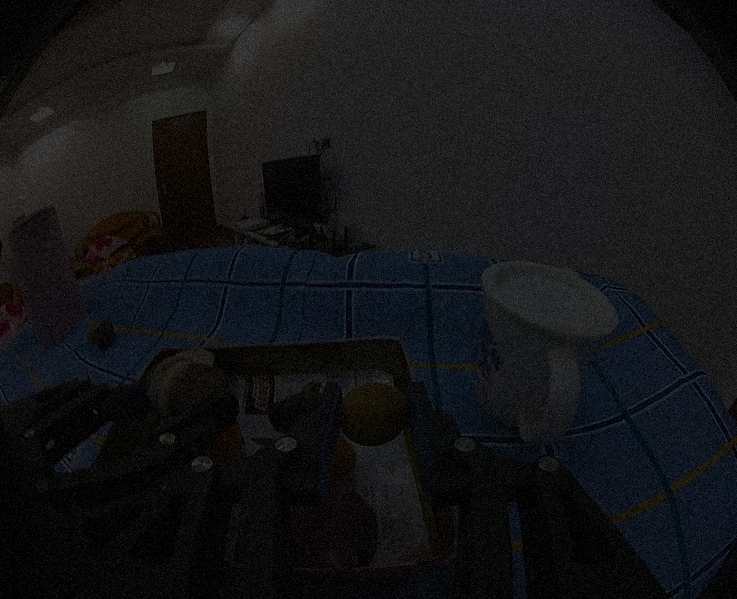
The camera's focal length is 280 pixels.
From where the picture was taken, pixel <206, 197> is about 356.8 centimeters away.
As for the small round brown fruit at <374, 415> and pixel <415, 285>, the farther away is pixel <415, 285>.
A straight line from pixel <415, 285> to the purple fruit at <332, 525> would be 22.6 centimeters long.
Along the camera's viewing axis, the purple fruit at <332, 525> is 8.7 centimeters out.
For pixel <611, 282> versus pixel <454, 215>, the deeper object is pixel <454, 215>.
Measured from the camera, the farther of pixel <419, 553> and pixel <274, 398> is pixel <274, 398>.
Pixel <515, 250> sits 101.6 centimeters from the camera.
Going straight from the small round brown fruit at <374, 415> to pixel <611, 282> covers 34.7 centimeters.
